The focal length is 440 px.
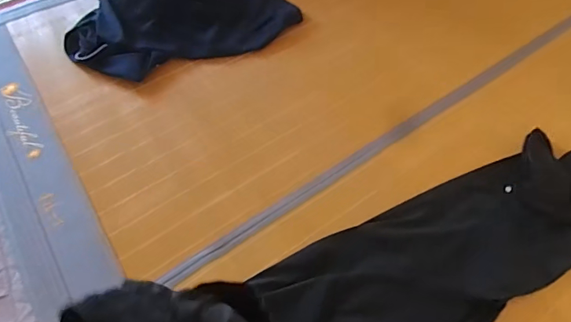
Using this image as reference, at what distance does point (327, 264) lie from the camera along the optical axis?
690 millimetres

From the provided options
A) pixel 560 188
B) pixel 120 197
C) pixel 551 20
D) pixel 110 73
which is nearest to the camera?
pixel 560 188

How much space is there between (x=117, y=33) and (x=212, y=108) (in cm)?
30.6

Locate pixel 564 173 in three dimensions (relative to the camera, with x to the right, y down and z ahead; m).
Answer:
(0.466, 0.020, 0.741)

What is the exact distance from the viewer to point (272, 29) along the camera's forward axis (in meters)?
1.07

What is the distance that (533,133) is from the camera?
32.84 inches

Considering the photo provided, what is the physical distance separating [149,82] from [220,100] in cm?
16.6

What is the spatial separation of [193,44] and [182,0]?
12.3 cm

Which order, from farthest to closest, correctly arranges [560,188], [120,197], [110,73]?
[110,73], [120,197], [560,188]

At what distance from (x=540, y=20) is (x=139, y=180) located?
3.628 feet

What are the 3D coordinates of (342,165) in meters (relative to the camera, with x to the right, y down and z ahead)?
(0.113, 0.007, 0.880)

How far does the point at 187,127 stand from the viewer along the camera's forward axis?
919mm

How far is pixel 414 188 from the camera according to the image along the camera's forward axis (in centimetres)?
80.2

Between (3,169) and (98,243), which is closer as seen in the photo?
(98,243)

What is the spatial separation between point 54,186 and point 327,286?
53.4 centimetres

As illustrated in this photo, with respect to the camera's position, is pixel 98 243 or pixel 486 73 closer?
pixel 98 243

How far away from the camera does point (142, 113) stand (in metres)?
0.93

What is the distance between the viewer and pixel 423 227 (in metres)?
0.72

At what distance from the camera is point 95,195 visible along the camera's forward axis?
2.637ft

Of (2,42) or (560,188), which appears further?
(2,42)

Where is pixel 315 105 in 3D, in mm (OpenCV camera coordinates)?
(68, -128, 1007)

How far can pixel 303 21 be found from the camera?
109.9 cm

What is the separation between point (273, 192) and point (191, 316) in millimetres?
486
